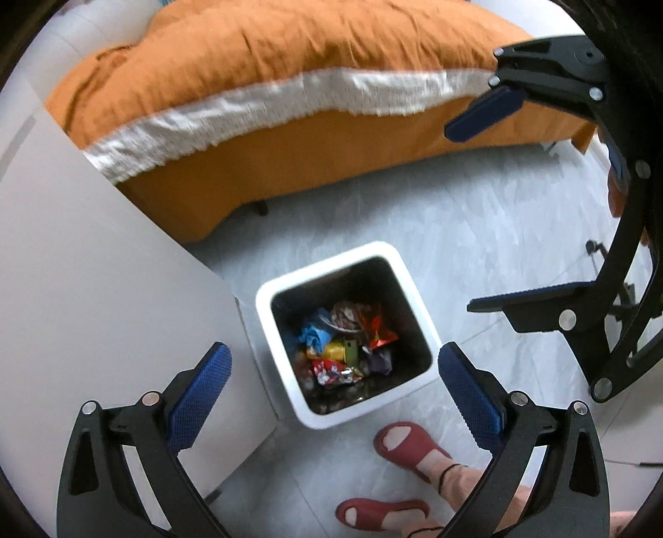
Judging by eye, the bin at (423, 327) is 322 millimetres from the camera.
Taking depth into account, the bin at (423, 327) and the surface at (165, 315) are 322 millimetres apart.
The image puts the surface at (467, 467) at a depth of 346 millimetres.
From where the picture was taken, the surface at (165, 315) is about 244 millimetres away.
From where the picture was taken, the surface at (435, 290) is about 642 millimetres away.
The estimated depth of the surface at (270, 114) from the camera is 340 millimetres.
